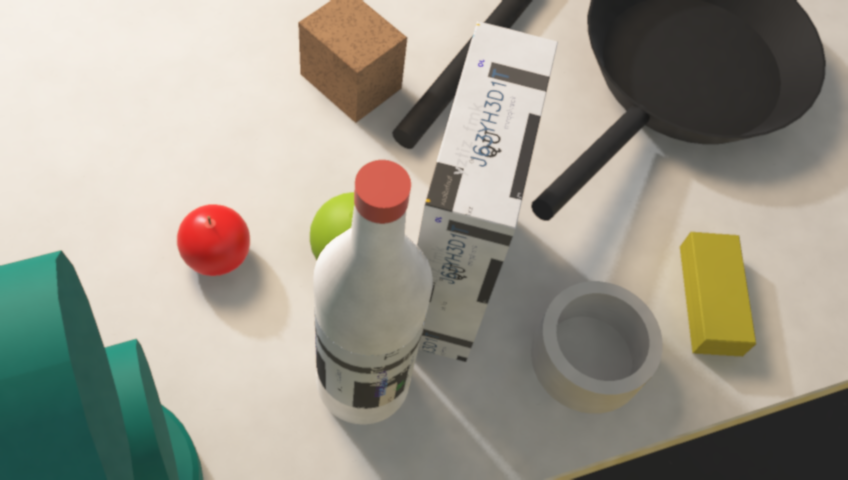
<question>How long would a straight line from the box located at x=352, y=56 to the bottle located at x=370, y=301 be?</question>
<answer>32.9 cm</answer>
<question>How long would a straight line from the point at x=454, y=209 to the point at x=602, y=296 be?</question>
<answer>24.0 cm</answer>
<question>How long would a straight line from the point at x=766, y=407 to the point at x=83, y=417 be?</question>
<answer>61.4 cm</answer>
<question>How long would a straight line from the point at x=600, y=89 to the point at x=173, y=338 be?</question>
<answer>47.7 cm</answer>
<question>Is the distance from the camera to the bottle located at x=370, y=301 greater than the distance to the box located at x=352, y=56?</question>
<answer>No</answer>
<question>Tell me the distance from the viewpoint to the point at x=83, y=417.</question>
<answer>30.8 cm</answer>
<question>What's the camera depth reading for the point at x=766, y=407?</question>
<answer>76.4 cm</answer>
